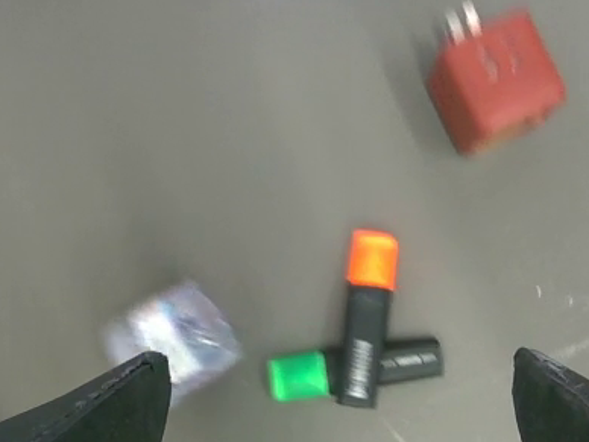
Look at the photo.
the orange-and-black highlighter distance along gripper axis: 15.8cm
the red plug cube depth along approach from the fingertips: 21.3cm
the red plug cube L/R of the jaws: right
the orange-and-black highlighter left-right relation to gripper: right
